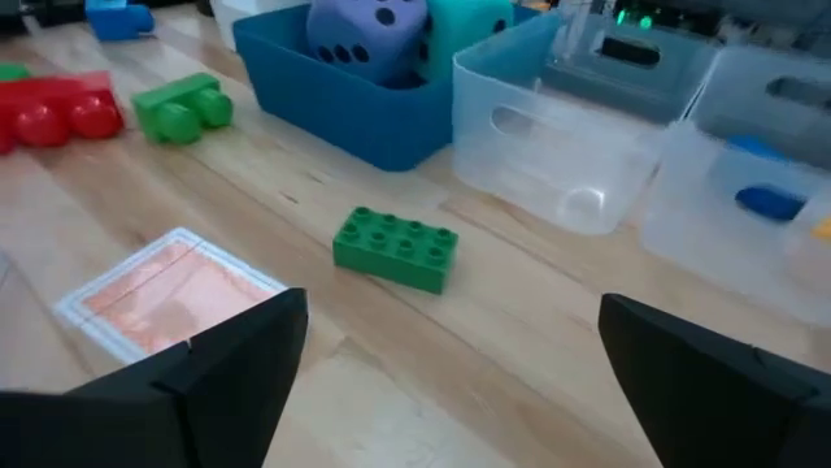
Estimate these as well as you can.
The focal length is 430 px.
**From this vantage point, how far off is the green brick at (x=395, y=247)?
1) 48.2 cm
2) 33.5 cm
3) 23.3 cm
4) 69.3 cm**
3)

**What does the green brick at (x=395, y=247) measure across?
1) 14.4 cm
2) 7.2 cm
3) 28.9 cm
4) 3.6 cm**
4)

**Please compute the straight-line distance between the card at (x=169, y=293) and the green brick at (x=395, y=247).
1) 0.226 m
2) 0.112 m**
2)

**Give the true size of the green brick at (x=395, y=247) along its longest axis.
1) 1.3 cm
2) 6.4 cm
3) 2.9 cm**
2)

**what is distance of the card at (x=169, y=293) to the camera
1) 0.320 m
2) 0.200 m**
2)

